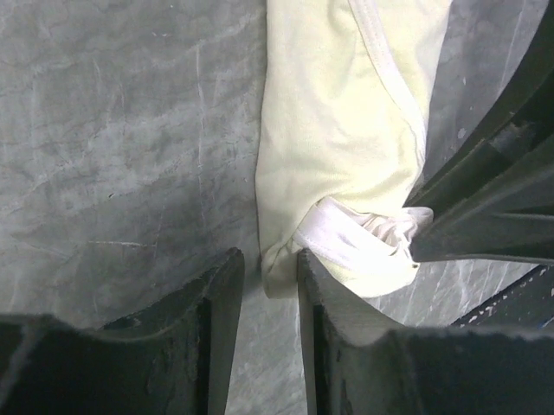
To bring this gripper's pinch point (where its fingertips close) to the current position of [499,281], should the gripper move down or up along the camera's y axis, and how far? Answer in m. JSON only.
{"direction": "down", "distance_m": 0.039}

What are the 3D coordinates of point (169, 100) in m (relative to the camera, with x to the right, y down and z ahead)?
(-0.036, -0.035, 0.124)

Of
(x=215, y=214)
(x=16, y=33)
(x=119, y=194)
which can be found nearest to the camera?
(x=16, y=33)

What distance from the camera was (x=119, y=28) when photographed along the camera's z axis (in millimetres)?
112

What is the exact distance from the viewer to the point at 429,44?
16.0cm

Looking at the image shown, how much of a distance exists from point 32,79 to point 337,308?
0.102 metres

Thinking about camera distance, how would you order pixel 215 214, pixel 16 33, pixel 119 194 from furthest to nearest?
1. pixel 215 214
2. pixel 119 194
3. pixel 16 33

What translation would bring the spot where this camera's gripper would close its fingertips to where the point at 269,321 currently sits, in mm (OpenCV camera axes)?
(0, 34, 22)

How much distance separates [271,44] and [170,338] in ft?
0.358

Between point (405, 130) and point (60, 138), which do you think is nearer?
point (60, 138)

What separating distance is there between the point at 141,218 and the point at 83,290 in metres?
0.030

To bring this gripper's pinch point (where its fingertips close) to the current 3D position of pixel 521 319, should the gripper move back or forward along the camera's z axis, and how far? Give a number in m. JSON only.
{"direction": "forward", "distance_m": 0.170}

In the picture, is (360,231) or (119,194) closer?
(119,194)

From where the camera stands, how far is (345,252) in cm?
14.7

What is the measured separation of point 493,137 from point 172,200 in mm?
134

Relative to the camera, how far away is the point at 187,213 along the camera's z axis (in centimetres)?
13.7

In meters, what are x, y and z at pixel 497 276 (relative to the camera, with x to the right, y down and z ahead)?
(0.167, 0.052, 0.278)

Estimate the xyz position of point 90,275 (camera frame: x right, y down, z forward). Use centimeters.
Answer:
(-6.2, 2.3, 12.5)

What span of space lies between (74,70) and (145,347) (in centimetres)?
9.5

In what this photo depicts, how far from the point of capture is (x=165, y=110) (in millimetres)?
125

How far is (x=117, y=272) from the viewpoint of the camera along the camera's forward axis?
12.9cm

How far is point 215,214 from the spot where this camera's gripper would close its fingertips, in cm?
2.6

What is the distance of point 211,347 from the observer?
0.283 ft

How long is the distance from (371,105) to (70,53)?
0.108 metres

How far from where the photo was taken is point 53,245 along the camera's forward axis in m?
0.117

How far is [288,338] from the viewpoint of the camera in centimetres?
18.0
